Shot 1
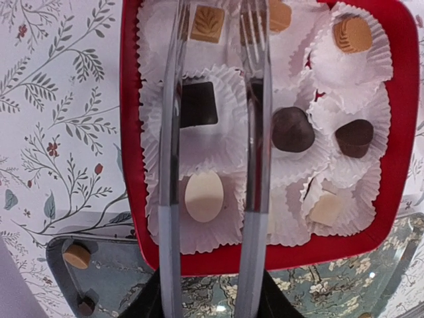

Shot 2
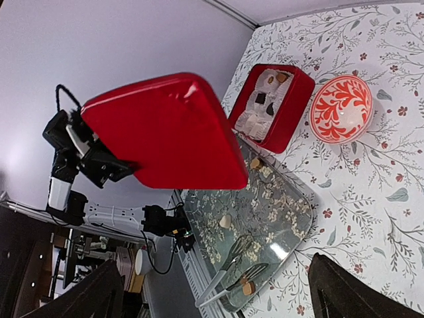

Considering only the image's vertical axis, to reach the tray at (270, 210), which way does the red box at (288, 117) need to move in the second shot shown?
Down.
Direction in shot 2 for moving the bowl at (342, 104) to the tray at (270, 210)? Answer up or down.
Down.
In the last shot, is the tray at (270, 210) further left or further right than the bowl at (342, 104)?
Left.
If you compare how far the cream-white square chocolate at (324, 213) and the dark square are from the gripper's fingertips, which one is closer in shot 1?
The dark square.
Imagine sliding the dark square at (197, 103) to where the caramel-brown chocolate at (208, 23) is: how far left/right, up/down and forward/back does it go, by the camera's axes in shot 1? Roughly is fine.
Right by 7 mm; up by 50 mm; back by 15 mm.
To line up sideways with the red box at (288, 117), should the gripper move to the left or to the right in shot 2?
Right.
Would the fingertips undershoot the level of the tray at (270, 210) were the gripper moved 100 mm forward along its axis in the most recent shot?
Yes.
